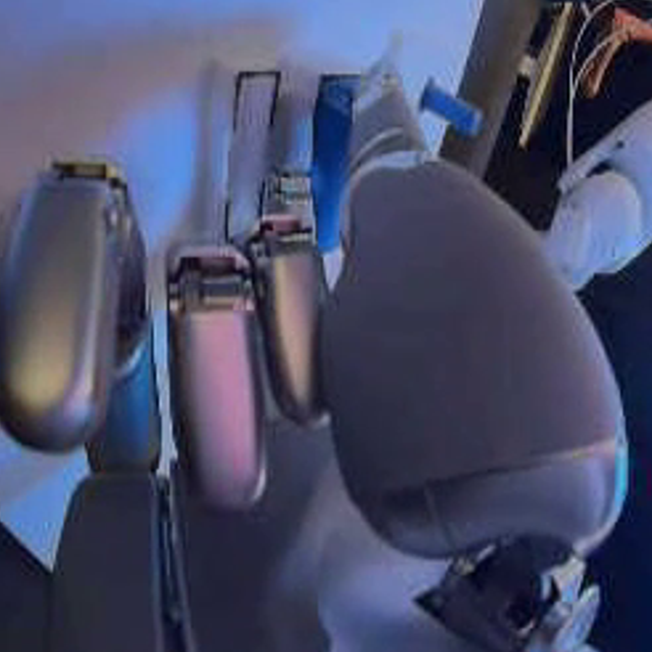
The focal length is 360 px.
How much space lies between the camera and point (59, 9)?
0.06 meters

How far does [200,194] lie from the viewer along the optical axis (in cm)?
12.5

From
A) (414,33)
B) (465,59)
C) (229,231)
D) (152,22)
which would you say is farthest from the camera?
(465,59)

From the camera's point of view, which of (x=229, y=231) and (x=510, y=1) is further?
(x=510, y=1)

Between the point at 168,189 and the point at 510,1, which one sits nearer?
the point at 168,189

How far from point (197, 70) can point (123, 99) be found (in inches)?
1.02

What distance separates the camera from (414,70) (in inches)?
8.05

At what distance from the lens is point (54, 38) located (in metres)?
0.06

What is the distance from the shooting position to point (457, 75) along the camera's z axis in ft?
0.90

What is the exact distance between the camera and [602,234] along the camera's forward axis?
286 millimetres

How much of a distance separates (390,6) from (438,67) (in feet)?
0.33

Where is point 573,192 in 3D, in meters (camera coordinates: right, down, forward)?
(0.263, -0.099, 0.309)

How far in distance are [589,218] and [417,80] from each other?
0.22 metres

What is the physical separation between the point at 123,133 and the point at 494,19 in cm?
38.5

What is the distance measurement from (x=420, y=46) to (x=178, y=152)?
0.17 meters

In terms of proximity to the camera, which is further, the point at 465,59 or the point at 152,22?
the point at 465,59

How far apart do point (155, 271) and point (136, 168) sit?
1.40 inches

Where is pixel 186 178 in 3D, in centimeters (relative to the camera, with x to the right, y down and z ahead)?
(-5.0, -3.9, 11.7)

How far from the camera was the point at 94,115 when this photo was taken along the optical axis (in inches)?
3.11

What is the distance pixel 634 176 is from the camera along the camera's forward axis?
0.916 feet

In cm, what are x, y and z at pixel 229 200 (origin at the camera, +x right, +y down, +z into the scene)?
(-3.7, -3.6, 12.8)

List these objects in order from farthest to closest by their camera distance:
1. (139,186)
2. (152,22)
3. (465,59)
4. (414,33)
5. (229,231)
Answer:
(465,59)
(414,33)
(229,231)
(139,186)
(152,22)

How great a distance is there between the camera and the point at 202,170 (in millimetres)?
120
